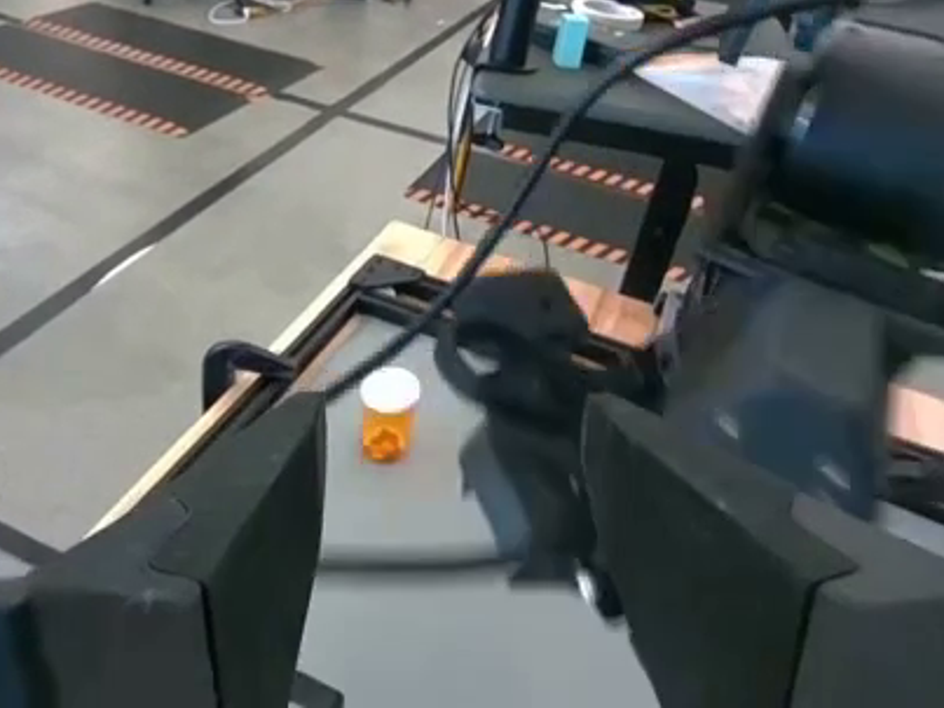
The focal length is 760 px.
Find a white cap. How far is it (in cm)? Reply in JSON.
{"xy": [399, 383], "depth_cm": 59.3}
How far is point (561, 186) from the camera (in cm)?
275.6
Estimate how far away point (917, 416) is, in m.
0.70
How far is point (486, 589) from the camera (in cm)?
52.9
